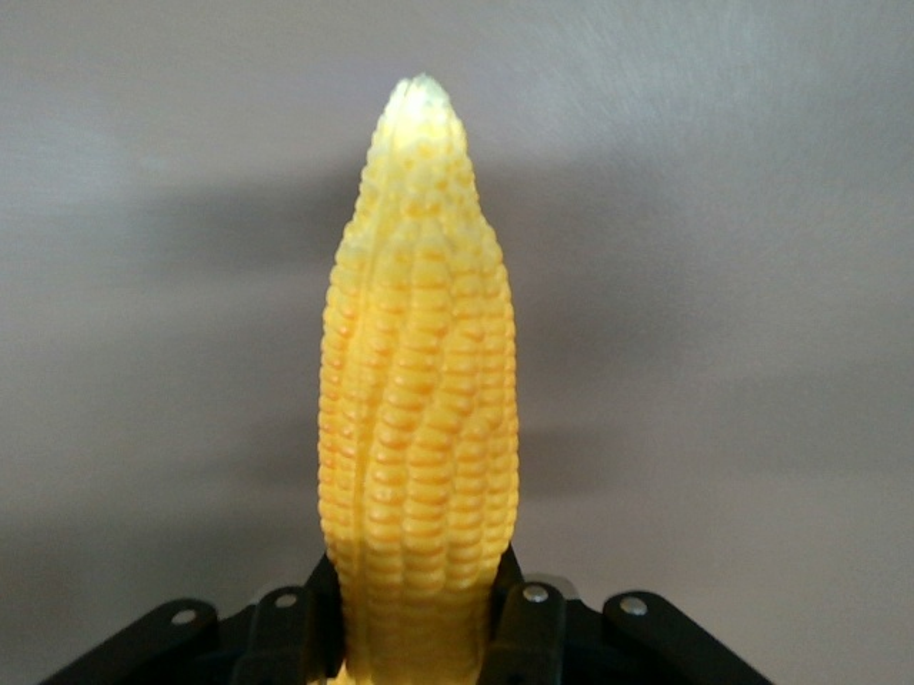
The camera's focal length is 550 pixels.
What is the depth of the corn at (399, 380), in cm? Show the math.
Real size ~ 4.0 cm
Edges: (320, 380), (514, 380)
Size in pixels = 514 - 320 = 194 px
Depth = focal length * real size / size in pixels = 550 * 4.0 / 194 = 11.3 cm
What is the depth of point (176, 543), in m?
0.232
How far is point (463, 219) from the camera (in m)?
0.108
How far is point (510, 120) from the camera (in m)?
0.165
